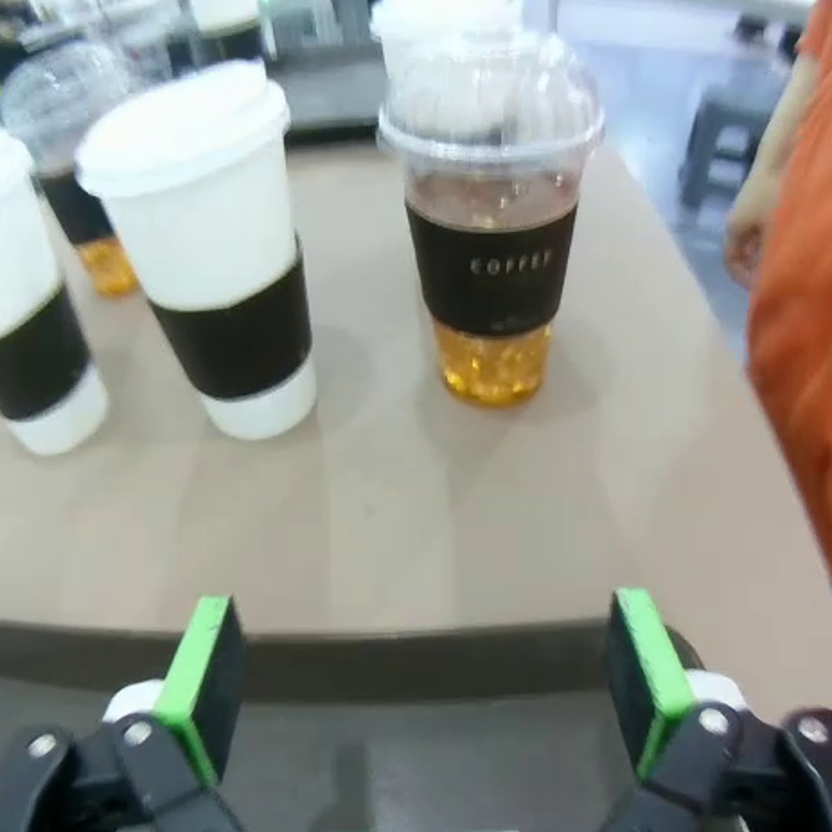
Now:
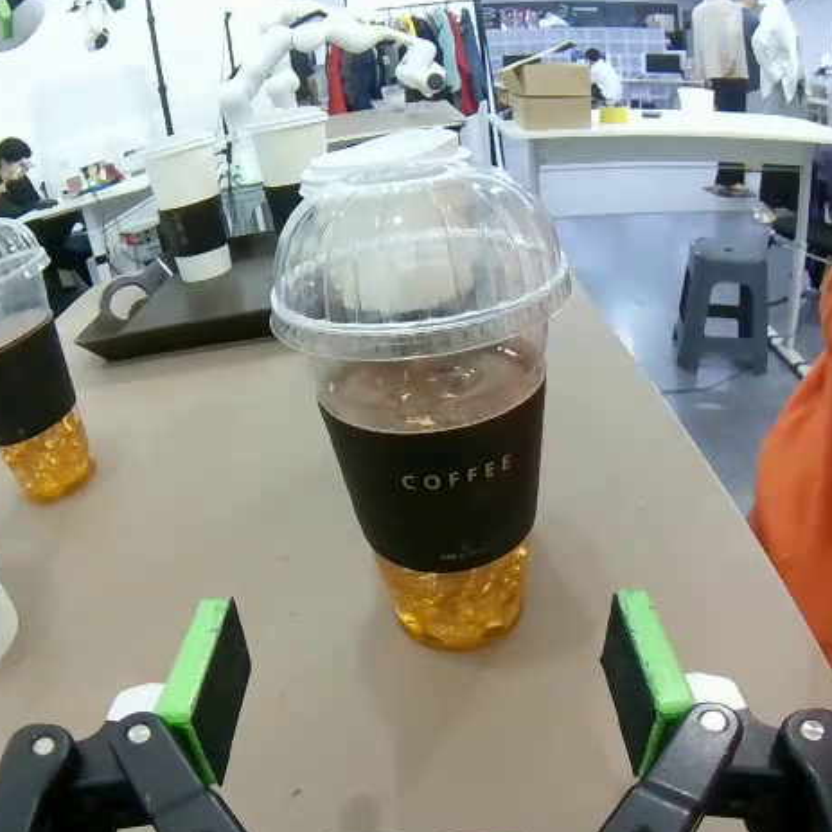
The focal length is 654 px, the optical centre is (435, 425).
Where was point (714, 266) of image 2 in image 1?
[722, 114]
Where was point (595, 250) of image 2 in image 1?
[609, 81]
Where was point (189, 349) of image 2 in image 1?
hidden
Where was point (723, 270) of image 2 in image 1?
[731, 117]
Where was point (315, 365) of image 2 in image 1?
[409, 173]
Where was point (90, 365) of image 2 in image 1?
hidden
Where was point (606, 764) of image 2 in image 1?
[604, 501]
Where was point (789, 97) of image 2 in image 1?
out of view
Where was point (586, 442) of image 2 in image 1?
[597, 256]
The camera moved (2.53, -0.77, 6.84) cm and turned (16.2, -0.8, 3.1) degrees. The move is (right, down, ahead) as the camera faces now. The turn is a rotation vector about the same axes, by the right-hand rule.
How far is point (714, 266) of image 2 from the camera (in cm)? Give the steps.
In image 1: (722, 114)
Lens distortion: too large to triangulate
Depth ≈ 201.1 cm
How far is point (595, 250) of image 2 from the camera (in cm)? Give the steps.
In image 1: (609, 81)
Lens distortion: too large to triangulate
Depth ≈ 343.2 cm
